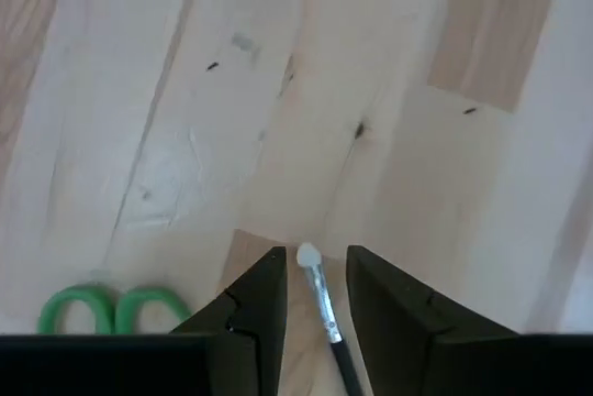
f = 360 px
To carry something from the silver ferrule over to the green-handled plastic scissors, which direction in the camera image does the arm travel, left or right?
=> Left.
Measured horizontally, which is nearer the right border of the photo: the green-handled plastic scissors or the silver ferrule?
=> The silver ferrule.
